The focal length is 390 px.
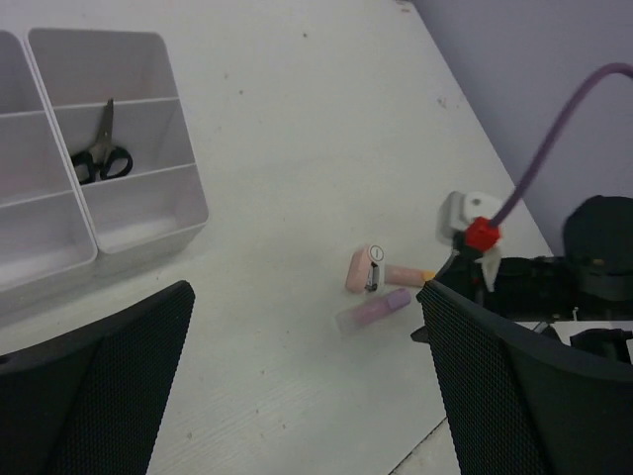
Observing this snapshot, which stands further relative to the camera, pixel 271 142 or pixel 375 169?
pixel 375 169

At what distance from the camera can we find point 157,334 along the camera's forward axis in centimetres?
11.6

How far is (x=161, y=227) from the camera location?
38.5cm

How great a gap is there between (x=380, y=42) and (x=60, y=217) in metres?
0.639

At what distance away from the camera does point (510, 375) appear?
0.080 meters

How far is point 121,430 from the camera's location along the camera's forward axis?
0.312ft

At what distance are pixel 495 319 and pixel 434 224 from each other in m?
0.531

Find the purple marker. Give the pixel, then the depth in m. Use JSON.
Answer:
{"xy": [375, 311], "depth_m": 0.477}

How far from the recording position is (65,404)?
0.244 ft

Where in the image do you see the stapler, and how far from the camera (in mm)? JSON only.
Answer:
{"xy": [364, 268], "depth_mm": 475}

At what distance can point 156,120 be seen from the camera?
1.079 ft

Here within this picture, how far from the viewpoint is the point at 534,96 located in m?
0.757

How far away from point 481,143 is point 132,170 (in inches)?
26.16

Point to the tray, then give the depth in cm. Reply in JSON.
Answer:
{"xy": [149, 223], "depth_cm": 38.1}

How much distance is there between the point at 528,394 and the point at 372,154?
0.548 meters

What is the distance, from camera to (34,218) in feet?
0.912

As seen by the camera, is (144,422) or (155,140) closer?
(144,422)

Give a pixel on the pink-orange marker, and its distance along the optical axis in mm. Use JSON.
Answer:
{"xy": [406, 274], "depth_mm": 523}

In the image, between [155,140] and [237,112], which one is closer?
[155,140]

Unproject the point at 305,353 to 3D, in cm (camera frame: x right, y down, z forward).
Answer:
(-1.9, 12.3, 41.9)

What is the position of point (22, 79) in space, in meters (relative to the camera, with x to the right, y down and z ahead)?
(-0.207, -0.111, 0.263)
